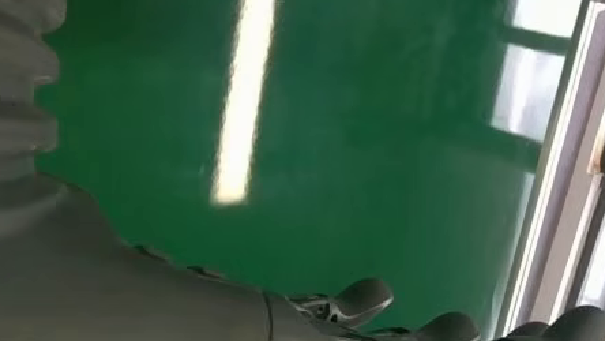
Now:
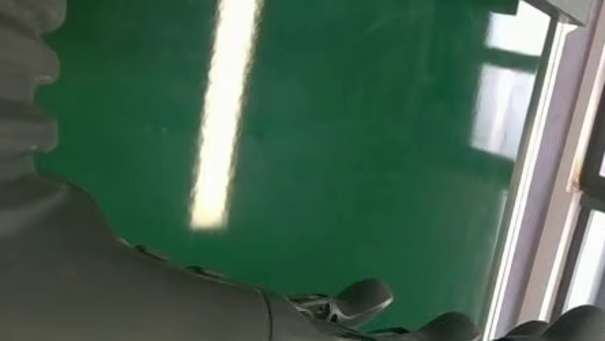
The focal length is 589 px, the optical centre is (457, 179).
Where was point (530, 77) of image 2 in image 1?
[560, 58]
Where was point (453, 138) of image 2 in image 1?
[477, 120]
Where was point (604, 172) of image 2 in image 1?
out of view
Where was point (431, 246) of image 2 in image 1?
[452, 230]
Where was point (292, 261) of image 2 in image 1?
[315, 244]
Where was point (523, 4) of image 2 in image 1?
out of view
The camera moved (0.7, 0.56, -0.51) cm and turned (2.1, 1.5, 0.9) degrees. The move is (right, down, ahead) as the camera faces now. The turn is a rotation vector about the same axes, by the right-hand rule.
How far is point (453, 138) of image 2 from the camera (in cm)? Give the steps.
In image 1: (477, 120)
Lens distortion: small
With the camera's turn undone = (477, 120) rotated by (-2.1, -1.5, -0.9) degrees = (461, 142)
Shift in x = 461 - 453 = 8 px, too small to triangulate
Estimated depth ≈ 60.4 cm
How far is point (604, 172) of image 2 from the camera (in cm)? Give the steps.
In image 1: out of view, so can't triangulate
Estimated depth ≈ 269.7 cm
